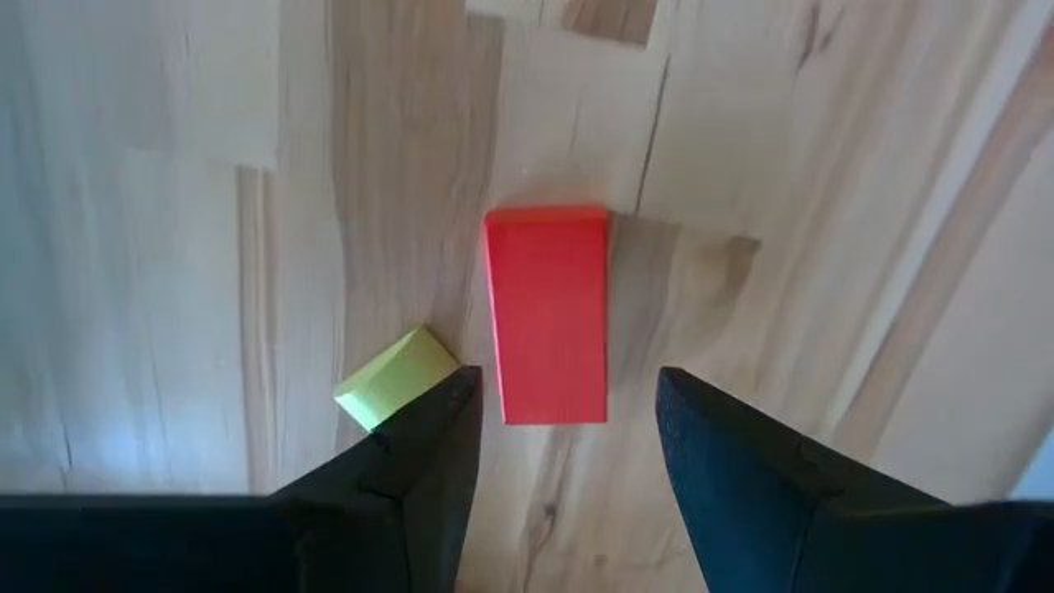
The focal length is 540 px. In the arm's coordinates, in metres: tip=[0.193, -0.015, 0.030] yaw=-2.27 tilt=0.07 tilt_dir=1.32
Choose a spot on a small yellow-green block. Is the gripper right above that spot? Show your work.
Small yellow-green block: at (397, 378)
Spot straight below the gripper: (577, 330)
Error right in the image ~ -0.050 m
Error up in the image ~ -0.018 m
Image right, in the arm's axes = (cos(yaw), sin(yaw)) = (cos(-2.27), sin(-2.27)) = (-0.644, -0.765)
Image up, in the arm's axes = (-sin(yaw), cos(yaw)) = (0.765, -0.644)
Move = error right * image right + error up * image up = -0.050 * (-0.644, -0.765) + (-0.018) * (0.765, -0.644) = (0.018, 0.050) m
New position = tip + move = (0.193, -0.015) + (0.018, 0.050) = (0.211, 0.035) m
Length of the move = sqrt(0.018**2 + 0.050**2) = 0.053 m
Lined up (within 0.02 m)? 0.053 >= 0.02, so no
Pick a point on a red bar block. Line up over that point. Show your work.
Red bar block: at (547, 313)
Spot straight below the gripper: (577, 330)
Error right in the image ~ -0.007 m
Error up in the image ~ 0.004 m
Image right, in the arm's axes = (cos(yaw), sin(yaw)) = (cos(-2.27), sin(-2.27)) = (-0.644, -0.765)
Image up, in the arm's axes = (-sin(yaw), cos(yaw)) = (0.765, -0.644)
Move = error right * image right + error up * image up = -0.007 * (-0.644, -0.765) + 0.004 * (0.765, -0.644) = (0.008, 0.003) m
New position = tip + move = (0.193, -0.015) + (0.008, 0.003) = (0.201, -0.012) m
Length of the move = sqrt(0.008**2 + 0.003**2) = 0.009 m
Lined up before moving (within 0.02 m)? 0.009 < 0.02, so yes
